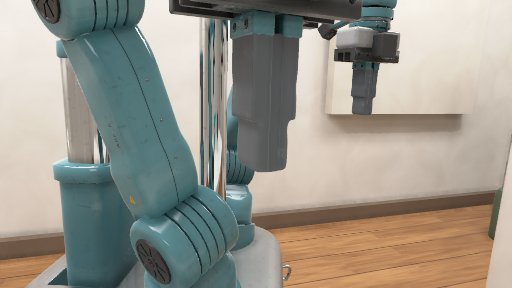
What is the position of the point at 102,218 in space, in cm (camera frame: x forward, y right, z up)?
(59.5, -27.5, -13.4)

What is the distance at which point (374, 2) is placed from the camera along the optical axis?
1.605 feet

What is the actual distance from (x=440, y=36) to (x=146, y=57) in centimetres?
289.2

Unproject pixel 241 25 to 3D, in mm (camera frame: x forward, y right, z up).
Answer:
(176, -8, 63)

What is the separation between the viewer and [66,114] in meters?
0.572

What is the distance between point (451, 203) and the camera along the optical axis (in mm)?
3106

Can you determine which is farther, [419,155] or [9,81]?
[419,155]

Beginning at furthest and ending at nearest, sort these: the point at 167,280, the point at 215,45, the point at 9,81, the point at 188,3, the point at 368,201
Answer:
the point at 368,201
the point at 9,81
the point at 215,45
the point at 167,280
the point at 188,3

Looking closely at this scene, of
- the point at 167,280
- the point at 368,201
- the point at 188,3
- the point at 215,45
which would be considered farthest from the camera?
the point at 368,201

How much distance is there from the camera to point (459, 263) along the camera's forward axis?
2.168 m

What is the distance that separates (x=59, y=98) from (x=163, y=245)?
2.032 m

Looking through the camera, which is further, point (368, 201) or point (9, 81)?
point (368, 201)

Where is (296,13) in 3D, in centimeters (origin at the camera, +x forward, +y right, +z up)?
(17.1, 2.1, 6.7)

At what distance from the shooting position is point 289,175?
8.614 ft

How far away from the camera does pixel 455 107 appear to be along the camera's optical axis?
2.847 metres

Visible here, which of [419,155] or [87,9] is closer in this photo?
[87,9]

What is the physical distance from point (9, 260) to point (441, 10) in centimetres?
351.6

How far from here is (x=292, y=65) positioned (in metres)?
0.179

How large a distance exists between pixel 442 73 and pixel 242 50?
9.955 feet

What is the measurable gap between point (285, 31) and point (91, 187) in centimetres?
52.3

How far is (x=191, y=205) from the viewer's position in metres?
0.428

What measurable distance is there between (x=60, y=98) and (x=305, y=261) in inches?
72.66

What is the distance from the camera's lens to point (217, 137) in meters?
0.601
